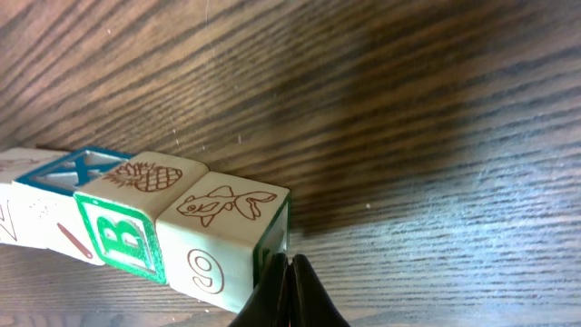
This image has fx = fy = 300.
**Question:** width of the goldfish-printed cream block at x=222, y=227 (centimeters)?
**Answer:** 3.5 centimeters.

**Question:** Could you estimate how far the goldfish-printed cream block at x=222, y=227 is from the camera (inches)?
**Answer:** 3.2 inches.

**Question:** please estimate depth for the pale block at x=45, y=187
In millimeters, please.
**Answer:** 101 millimeters.

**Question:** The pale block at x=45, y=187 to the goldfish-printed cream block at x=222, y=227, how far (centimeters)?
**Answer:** 6.9 centimeters.

